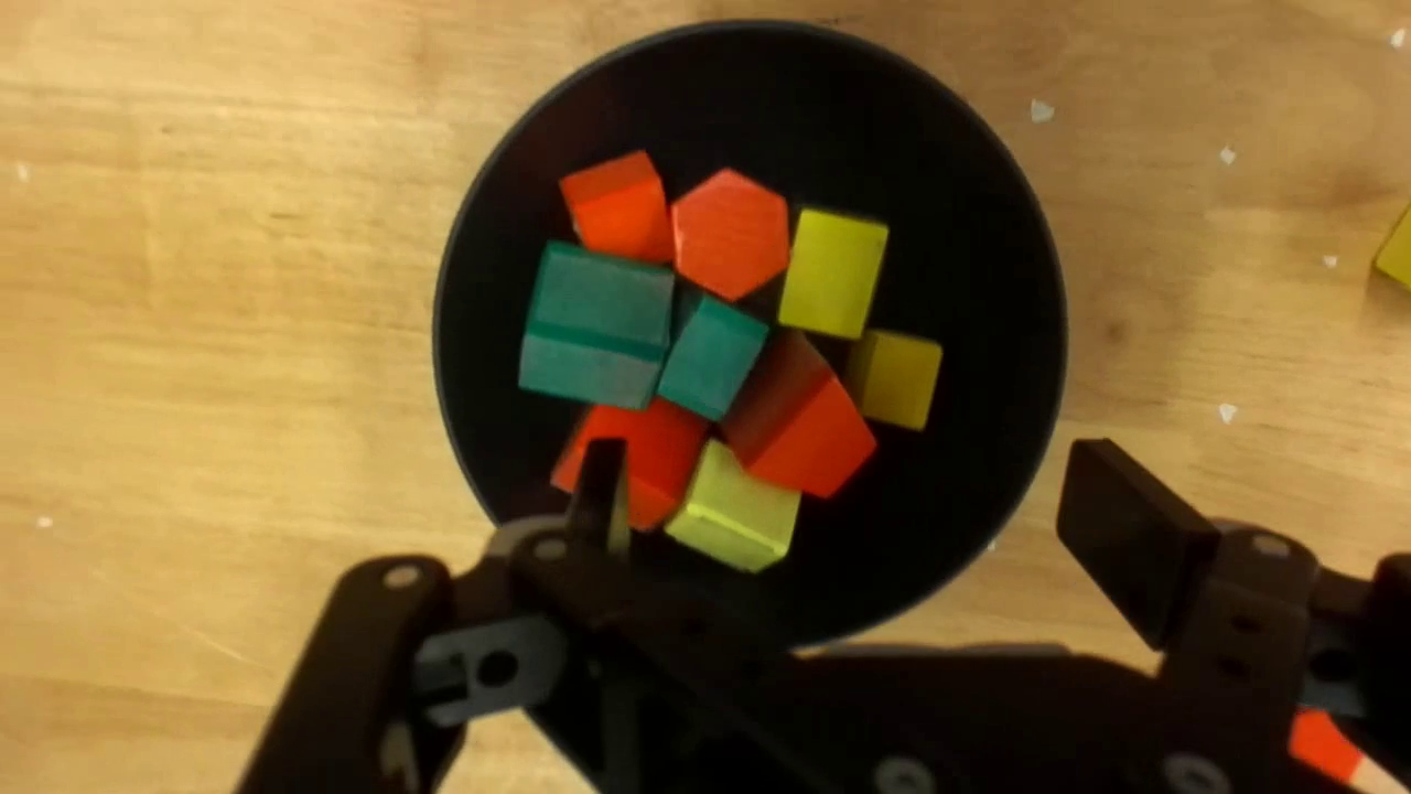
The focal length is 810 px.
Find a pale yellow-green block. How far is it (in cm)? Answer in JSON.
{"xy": [840, 244], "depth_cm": 24.4}
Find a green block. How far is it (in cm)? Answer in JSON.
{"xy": [600, 304], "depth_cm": 23.4}
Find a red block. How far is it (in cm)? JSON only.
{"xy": [796, 428], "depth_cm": 24.0}
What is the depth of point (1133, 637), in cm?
30.1
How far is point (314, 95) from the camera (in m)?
0.271
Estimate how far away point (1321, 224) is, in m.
0.267
